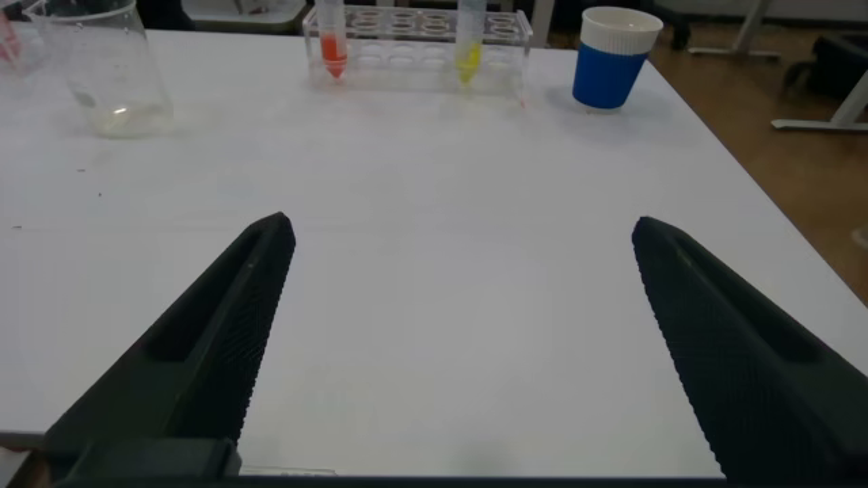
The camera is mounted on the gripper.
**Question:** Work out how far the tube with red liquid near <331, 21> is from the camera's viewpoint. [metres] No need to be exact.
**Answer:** approx. 0.46 meters

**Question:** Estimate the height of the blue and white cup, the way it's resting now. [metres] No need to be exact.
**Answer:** approx. 0.09 meters

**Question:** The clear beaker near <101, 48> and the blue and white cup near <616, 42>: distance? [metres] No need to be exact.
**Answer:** approx. 0.46 meters

